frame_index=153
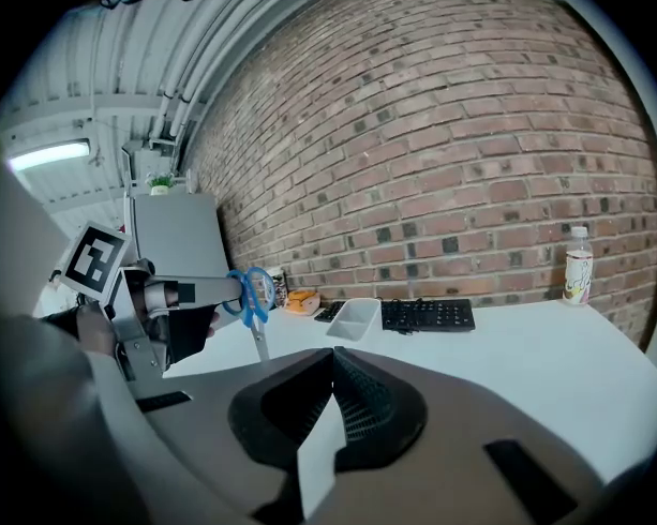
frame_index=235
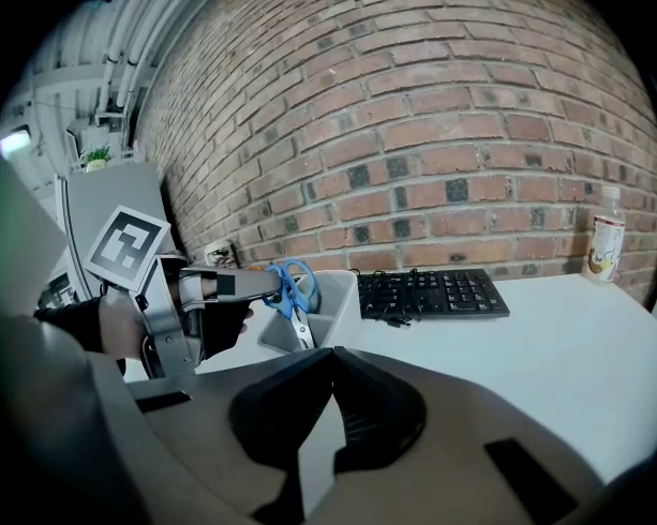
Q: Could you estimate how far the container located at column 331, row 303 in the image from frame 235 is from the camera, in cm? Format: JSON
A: {"result_cm": 23.4}
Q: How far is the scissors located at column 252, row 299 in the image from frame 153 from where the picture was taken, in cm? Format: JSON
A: {"result_cm": 19.2}
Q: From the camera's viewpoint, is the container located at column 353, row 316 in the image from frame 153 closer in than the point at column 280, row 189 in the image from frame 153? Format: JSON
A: {"result": true}
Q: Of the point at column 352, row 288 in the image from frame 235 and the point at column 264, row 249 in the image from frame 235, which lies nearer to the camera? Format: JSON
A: {"result": "point at column 352, row 288 in the image from frame 235"}
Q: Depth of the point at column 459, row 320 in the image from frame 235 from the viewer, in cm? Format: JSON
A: {"result_cm": 17.6}
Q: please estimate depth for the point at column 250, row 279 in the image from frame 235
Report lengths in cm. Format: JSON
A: {"result_cm": 15.4}
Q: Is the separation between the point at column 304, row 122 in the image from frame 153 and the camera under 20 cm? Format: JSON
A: {"result": false}
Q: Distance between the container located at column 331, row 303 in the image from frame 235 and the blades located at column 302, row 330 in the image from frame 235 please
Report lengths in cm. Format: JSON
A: {"result_cm": 6.8}
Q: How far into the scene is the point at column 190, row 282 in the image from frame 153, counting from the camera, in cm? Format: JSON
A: {"result_cm": 13.2}
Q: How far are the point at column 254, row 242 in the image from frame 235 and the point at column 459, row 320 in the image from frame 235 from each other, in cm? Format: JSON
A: {"result_cm": 53.1}
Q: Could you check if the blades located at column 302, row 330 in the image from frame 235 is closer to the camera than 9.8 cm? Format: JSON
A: {"result": false}
